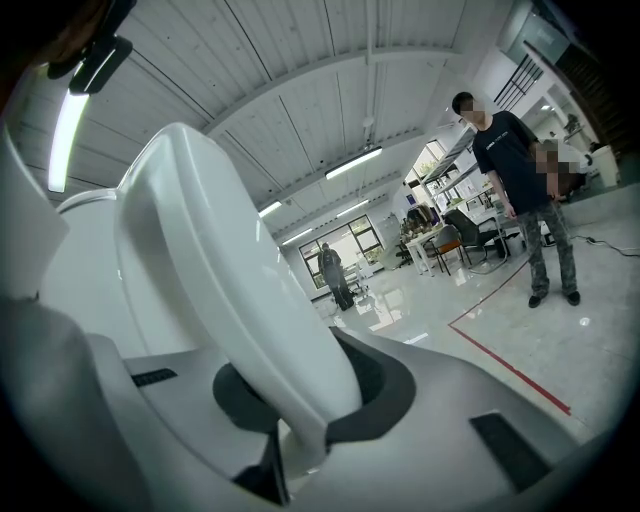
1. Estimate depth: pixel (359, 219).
Roughly 503.3 centimetres.
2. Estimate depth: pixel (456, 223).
Roughly 181.0 centimetres.
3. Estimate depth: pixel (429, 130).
Roughly 243.7 centimetres.
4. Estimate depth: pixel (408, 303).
Roughly 214.7 centimetres.
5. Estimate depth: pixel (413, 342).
Roughly 123.6 centimetres.
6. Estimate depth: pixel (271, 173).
Roughly 248.2 centimetres.
